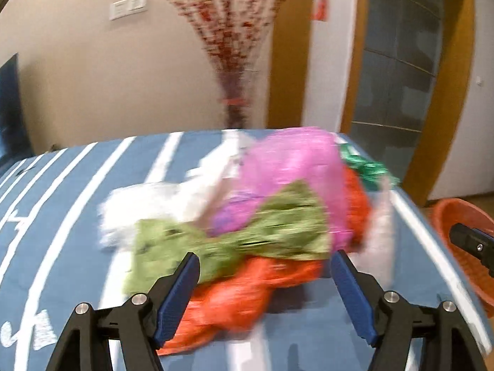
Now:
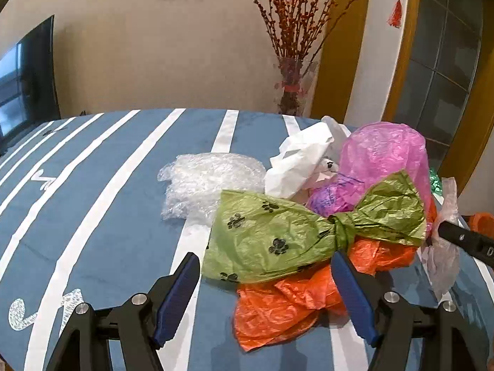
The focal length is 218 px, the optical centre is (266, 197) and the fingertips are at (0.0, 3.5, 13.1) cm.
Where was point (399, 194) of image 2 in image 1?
[295, 206]
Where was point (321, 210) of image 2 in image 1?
[216, 230]
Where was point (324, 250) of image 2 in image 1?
[210, 270]
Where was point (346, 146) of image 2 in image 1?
[246, 162]
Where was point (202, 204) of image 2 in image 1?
[127, 233]
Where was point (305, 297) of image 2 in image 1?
[199, 313]
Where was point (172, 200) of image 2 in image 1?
[104, 232]
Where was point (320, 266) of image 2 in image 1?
[210, 285]
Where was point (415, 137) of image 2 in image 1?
[322, 139]
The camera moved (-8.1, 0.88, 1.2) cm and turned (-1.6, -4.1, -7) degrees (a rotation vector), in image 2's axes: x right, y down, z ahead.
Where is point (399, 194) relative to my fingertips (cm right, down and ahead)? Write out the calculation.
Match in image 1: (295, 206)
Lens distortion: too large to triangulate
Depth by eye ≈ 16.9 cm
Right of the camera ≈ 11.9 cm
Down from the camera ≈ -0.3 cm
Offset = (right, down, depth) − fingertips = (11.9, -0.3, 16.9) − (0.0, 3.5, 13.1) = (11.9, -3.8, 3.8) cm
Between the fingers? no
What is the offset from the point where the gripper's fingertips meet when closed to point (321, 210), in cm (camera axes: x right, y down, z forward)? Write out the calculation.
Match in image 1: (216, 230)
Lens distortion: small
Corrected for the turn = (216, 230) rotated by (1.6, 4.1, 7) degrees = (229, 218)
Parallax in x = 229 − 321 = -92 px
Pixels from centre = 229 − 266 = -37 px
Depth = (focal length × move right − pixels from centre × move ahead) ÷ parallax = (218 × (-8.1) − (-37) × 1.2) ÷ (-92) = (-1765.8 − (-44.4)) ÷ (-92) = -1721.4 ÷ (-92) = 18.7 cm
Right of the camera ≈ 4.9 cm
Down from the camera ≈ 1.1 cm
Offset = (right, down, depth) − fingertips = (4.9, 1.1, 18.7) − (0.0, 3.5, 13.1) = (4.9, -2.4, 5.6) cm
Between the fingers? no
